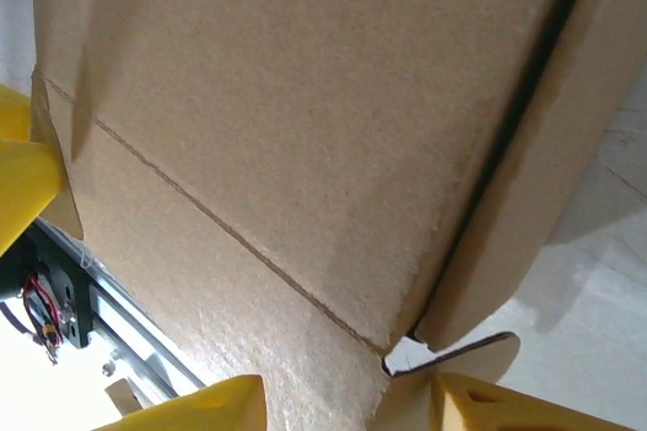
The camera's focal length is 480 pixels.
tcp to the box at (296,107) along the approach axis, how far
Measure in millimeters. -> About 17mm, forward only.
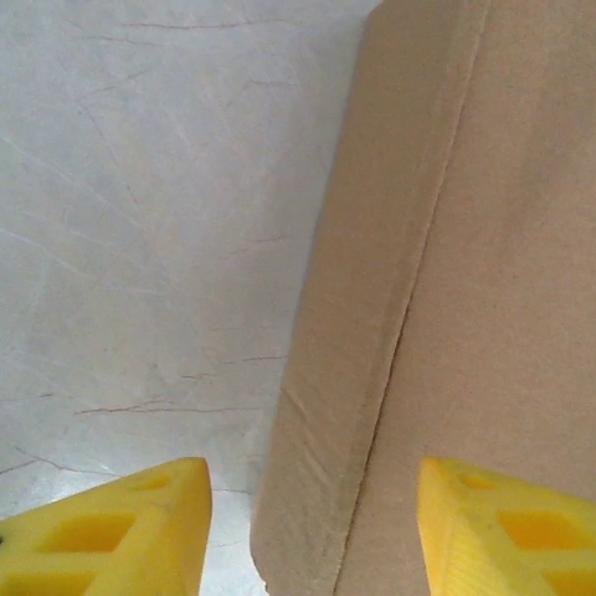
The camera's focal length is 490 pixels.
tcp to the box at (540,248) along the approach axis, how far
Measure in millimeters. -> About 30mm, forward only.
